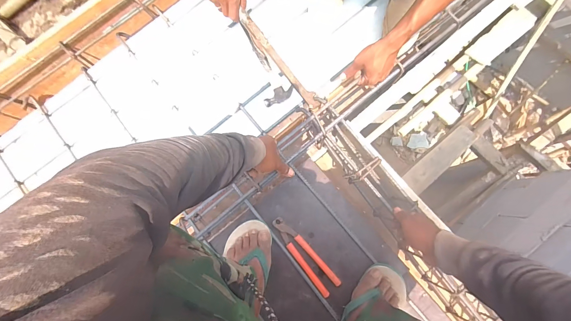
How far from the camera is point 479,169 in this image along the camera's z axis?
2.00m

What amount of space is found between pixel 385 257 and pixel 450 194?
1614 millimetres

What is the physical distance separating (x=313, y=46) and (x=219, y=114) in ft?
1.10

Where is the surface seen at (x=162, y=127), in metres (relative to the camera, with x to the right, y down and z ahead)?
(-0.346, -0.094, 0.748)

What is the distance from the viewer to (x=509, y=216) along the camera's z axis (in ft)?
4.73

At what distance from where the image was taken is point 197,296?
0.27 meters

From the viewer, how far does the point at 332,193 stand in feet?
2.31

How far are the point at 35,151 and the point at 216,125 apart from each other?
1.728 feet

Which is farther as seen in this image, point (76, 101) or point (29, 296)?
point (76, 101)

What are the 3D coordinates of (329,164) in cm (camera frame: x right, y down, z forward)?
(13.5, 1.1, 82.3)

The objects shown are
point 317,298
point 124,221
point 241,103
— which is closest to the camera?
point 124,221

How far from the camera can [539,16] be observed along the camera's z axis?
1956 mm

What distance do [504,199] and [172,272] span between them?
1.96 meters

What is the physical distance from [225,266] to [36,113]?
0.85 m

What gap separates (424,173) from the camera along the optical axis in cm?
181.5

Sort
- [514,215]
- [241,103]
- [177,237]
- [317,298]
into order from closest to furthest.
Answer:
[177,237], [317,298], [241,103], [514,215]

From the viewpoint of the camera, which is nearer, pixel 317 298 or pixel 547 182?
pixel 317 298

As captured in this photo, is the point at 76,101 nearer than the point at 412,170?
Yes

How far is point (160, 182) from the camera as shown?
259 millimetres

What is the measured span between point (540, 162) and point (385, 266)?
73.63 inches

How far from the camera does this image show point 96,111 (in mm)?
776

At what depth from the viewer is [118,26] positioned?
0.82 m

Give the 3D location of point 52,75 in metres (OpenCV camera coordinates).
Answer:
(-0.732, -0.267, 0.837)
